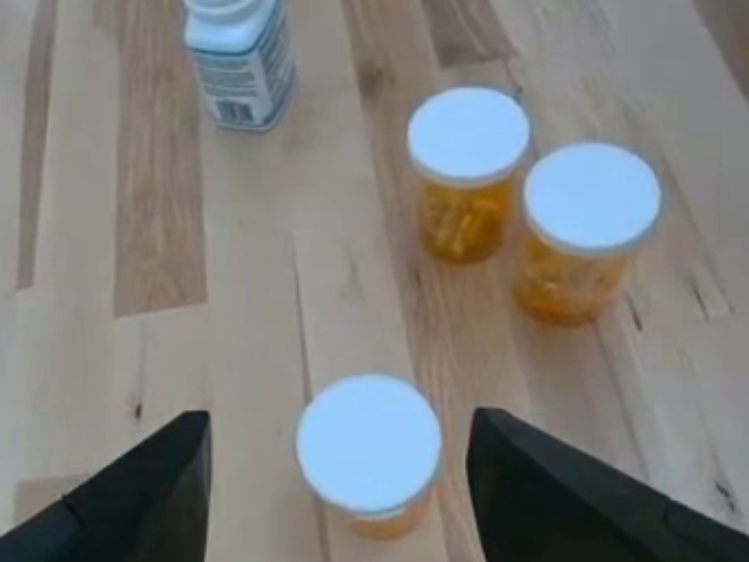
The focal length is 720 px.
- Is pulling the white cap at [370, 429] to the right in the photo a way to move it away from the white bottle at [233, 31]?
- Yes
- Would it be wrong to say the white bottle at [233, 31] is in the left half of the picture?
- No
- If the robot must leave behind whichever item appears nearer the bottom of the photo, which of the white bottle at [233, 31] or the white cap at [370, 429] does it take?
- The white bottle
